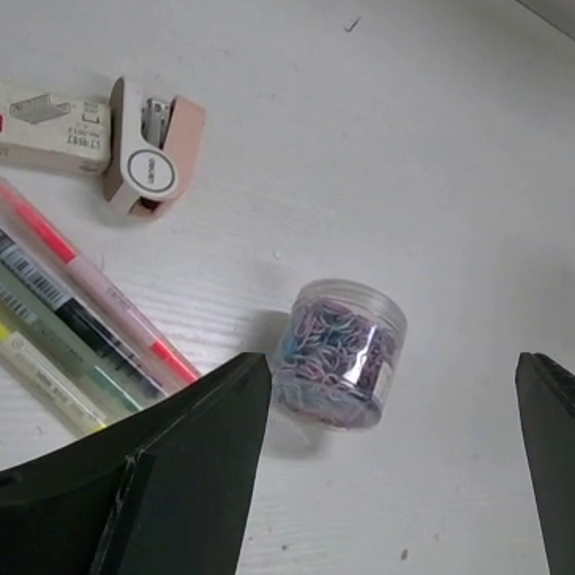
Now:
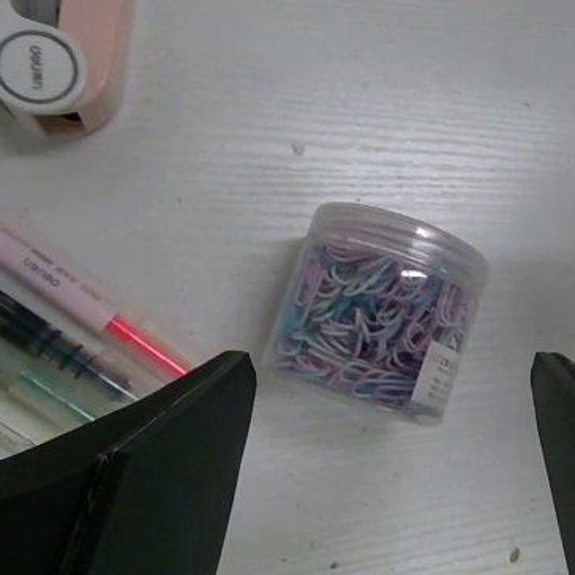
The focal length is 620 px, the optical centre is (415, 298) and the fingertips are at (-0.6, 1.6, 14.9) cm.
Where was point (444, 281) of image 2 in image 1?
[384, 334]
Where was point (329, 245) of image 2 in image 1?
[319, 302]
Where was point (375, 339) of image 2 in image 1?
[346, 360]
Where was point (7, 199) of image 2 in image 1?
[93, 252]
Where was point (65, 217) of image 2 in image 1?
[130, 269]
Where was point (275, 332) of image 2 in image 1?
[277, 355]
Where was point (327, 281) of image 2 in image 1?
[317, 324]
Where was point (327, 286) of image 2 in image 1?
[318, 326]
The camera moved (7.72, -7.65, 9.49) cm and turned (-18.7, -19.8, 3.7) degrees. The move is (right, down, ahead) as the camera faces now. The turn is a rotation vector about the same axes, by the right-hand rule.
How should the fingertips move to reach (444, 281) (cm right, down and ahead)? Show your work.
Match in image 1: (384, 334)
Lens distortion: small
Corrected for the turn = (384, 334) rotated by (18.7, 19.8, -3.7) degrees = (604, 117)
Disparity in y = 117 − 281 = -164 px
Pixels from centre = 117 − 298 = -181 px
Depth = (focal length × move down − pixels from centre × move ahead) ÷ disparity = (620 × (-7.65) − (-181) × 9.49) ÷ (-164) = (-4743 − (-1717.69)) ÷ (-164) = -3025.31 ÷ (-164) = 18.4 cm
Right of the camera = (x − centre x) × depth ÷ focal length = (444 − 415) × 18.4 ÷ 620 = 0.9 cm
Down from the camera = (y − centre y) × depth ÷ focal length = (281 − 298) × 18.4 ÷ 620 = -0.5 cm
From the fingertips = (right, down, depth) − fingertips = (0.9, -0.5, 18.4) − (-0.6, 1.6, 14.9) = (1.5, -2.1, 3.5) cm
Would closing now pinch that exact spot? no
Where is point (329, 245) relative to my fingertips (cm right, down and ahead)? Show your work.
Match in image 1: (319, 302)
Lens distortion: small
Corrected for the turn = (319, 302) rotated by (18.7, 19.8, -3.7) degrees = (532, 89)
Disparity in x = 532 − 329 = 203 px
Pixels from centre = 532 − 415 = 117 px
Depth = (focal length × move right − pixels from centre × move ahead) ÷ disparity = (620 × 7.72 − 117 × 9.49) ÷ 203 = (4786.4 − 1110.33) ÷ 203 = 3676.07 ÷ 203 = 18.1 cm
Right of the camera = (x − centre x) × depth ÷ focal length = (329 − 415) × 18.1 ÷ 620 = -2.5 cm
Down from the camera = (y − centre y) × depth ÷ focal length = (245 − 298) × 18.1 ÷ 620 = -1.5 cm
From the fingertips = (right, down, depth) − fingertips = (-2.5, -1.5, 18.1) − (-0.6, 1.6, 14.9) = (-1.9, -3.1, 3.2) cm
Would closing now pinch that exact spot? no
